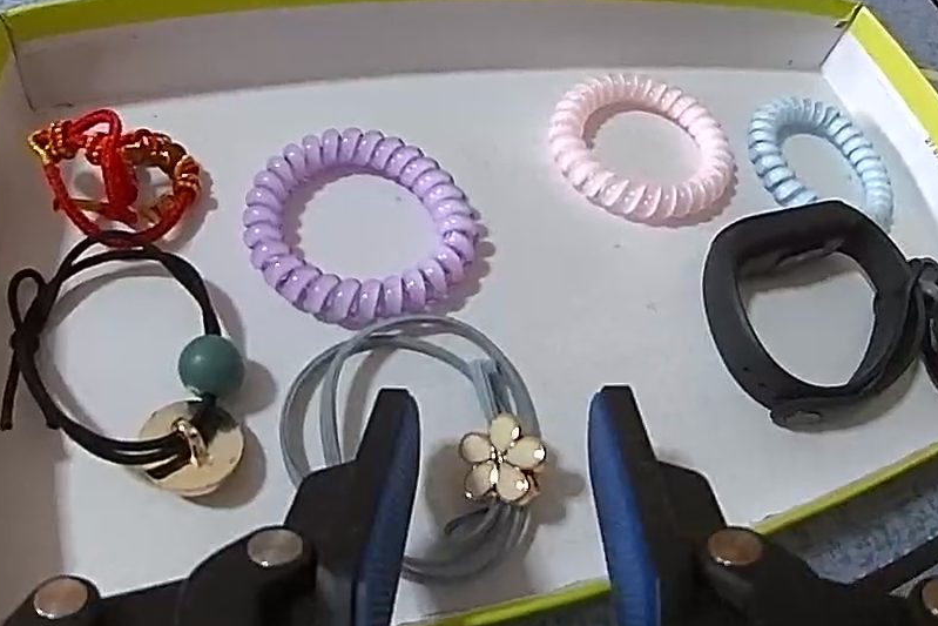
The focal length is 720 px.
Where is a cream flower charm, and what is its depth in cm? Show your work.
Location: (507, 456)
Endpoints: (495, 498), (508, 415)
Span in pixels = √((508 - 495)² + (498 - 415)²) = 84 px
True span ≈ 1.6 cm
Depth = focal length × true span / span in pixels = 720 × 1.6 / 84 = 13.7 cm
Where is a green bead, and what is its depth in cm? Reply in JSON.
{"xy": [207, 361], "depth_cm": 12.8}
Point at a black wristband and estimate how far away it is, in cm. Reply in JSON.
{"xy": [761, 244], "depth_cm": 16.9}
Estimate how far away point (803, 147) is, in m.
0.219
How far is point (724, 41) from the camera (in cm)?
22.8
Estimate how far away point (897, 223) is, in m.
0.210
